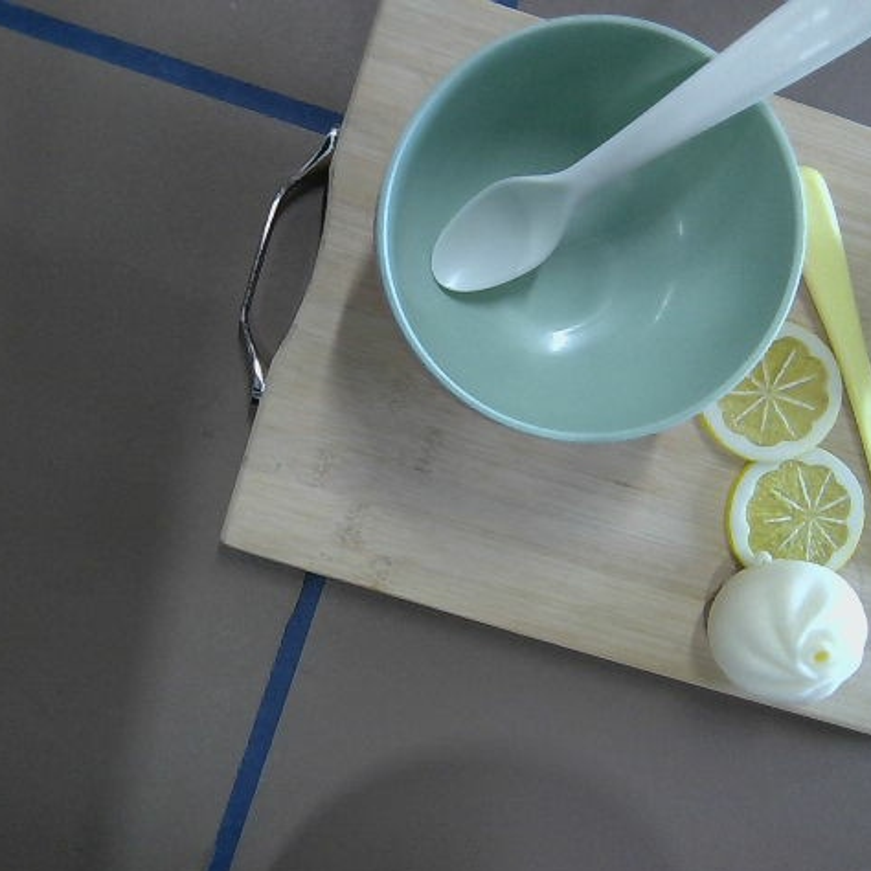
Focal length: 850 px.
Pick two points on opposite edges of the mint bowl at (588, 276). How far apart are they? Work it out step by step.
Physical span: about 13.6 cm
Edges: (439, 84), (741, 377)
Apparent span = sqrt((741 - 439)^2 + (377 - 84)^2) = 421 px
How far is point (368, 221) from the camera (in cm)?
33.9
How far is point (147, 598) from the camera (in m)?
0.36
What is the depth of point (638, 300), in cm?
31.9
